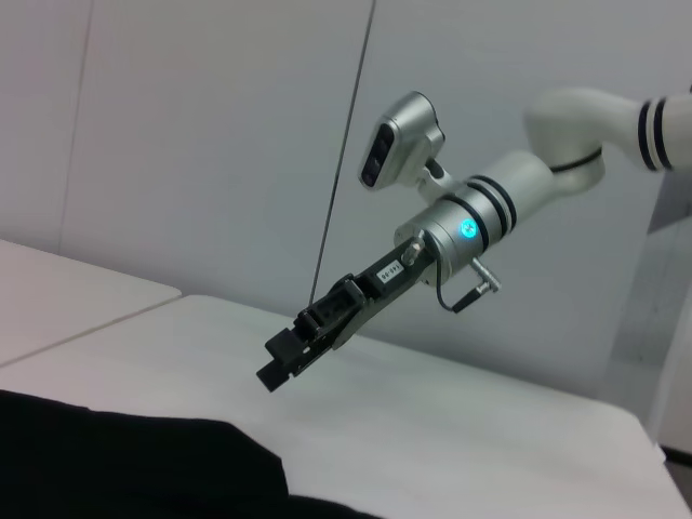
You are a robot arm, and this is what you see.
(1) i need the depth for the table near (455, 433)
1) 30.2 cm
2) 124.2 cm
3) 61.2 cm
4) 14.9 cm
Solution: 3) 61.2 cm
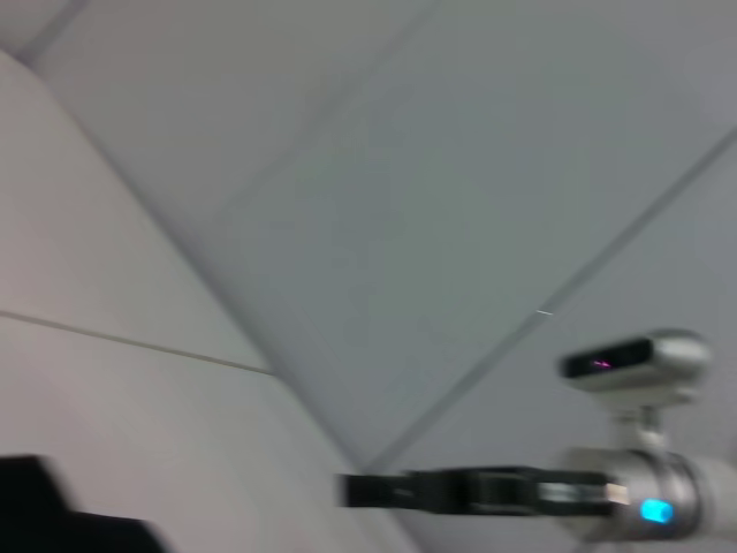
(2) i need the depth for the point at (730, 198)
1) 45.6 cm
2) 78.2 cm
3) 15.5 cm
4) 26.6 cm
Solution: 2) 78.2 cm
